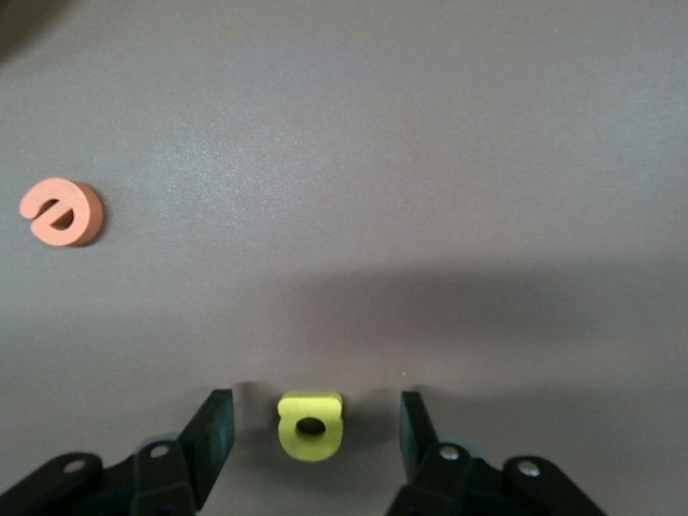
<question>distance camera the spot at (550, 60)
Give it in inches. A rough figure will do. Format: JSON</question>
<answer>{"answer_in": 6}</answer>
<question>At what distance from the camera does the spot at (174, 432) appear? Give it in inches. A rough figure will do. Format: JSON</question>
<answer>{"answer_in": 7}</answer>
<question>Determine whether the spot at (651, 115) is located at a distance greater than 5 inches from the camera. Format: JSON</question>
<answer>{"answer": true}</answer>
